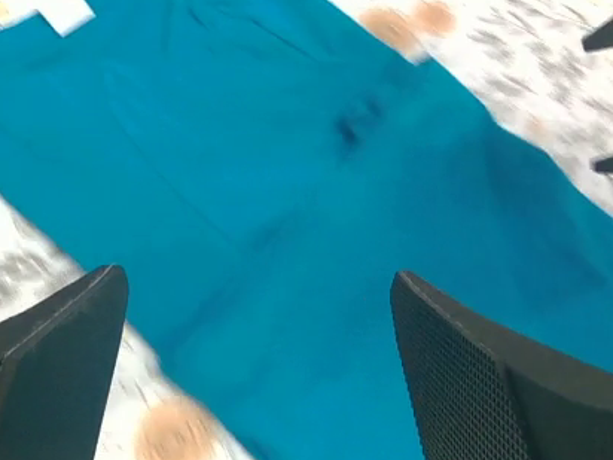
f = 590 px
What's the camera's distance to the teal t-shirt at (286, 161)? Answer: 13.4 inches.
Does the end effector have to travel left to line up with the teal t-shirt at (286, 161)? Answer: No.
